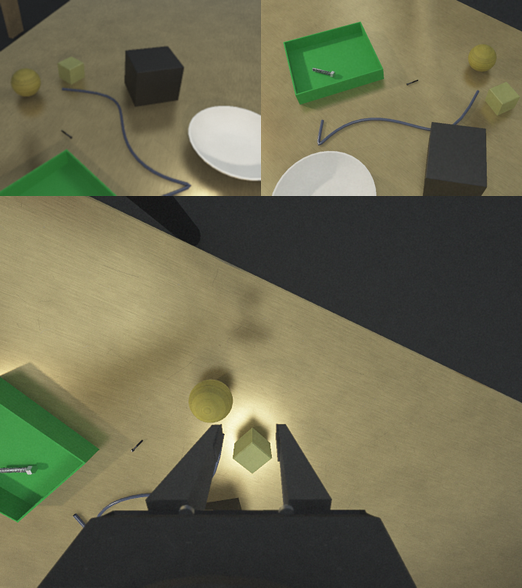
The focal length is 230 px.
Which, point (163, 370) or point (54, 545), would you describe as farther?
point (54, 545)

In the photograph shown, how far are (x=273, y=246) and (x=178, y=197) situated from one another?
17.70 inches

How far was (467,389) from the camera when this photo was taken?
338 mm

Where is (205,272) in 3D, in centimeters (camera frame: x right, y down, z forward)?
(-6.5, -14.0, 26.7)

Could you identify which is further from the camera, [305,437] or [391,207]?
[391,207]

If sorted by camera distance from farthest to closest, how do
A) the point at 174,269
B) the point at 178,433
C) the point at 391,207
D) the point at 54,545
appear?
the point at 391,207 → the point at 54,545 → the point at 178,433 → the point at 174,269

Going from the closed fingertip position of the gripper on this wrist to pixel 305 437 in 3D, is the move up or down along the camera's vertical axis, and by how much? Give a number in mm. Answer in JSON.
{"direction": "down", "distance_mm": 46}

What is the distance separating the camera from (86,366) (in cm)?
30.4

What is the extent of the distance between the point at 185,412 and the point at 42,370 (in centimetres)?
19.3

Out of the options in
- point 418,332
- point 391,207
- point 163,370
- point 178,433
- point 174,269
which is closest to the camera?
point 174,269

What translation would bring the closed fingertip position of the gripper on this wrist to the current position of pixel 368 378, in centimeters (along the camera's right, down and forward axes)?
(16.1, -4.5, 17.9)

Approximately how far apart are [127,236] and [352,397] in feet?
1.129

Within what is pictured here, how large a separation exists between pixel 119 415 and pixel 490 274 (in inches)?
66.78

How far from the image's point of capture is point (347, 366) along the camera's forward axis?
12.50 inches

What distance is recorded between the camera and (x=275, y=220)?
3.355ft

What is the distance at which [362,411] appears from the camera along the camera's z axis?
34.5 centimetres

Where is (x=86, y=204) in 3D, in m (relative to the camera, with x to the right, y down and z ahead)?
(-0.183, -0.196, 0.239)

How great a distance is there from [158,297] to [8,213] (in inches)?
6.42

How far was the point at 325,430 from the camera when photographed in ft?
1.167

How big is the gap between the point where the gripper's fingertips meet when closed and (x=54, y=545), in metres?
0.549

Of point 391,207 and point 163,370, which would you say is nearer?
point 163,370

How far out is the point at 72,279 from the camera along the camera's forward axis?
26.4 centimetres

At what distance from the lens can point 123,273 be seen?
26.4 centimetres

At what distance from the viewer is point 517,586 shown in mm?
543

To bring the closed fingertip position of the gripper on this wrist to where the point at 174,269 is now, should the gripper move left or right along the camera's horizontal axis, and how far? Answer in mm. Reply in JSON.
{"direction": "left", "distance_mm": 93}

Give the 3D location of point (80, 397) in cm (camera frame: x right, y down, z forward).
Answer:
(-25.3, 0.8, 32.0)

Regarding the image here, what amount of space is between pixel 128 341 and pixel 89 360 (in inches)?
2.42
